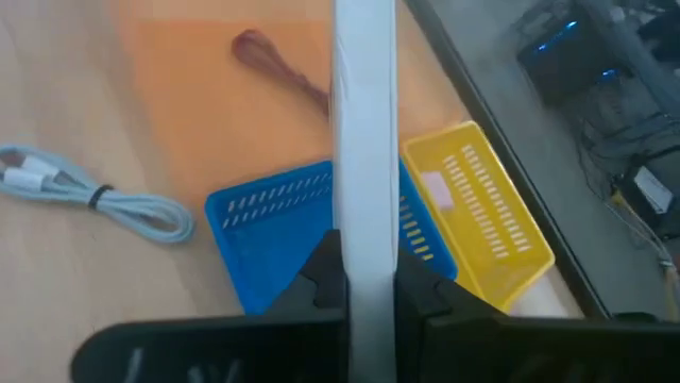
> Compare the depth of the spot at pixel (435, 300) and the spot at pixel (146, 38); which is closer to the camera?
The spot at pixel (435, 300).
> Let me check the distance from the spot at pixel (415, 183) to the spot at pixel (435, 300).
My estimate is 0.22 meters.
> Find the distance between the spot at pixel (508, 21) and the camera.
Depth: 2.75 meters.
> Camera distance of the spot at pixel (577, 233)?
Estimated at 2.11 meters.
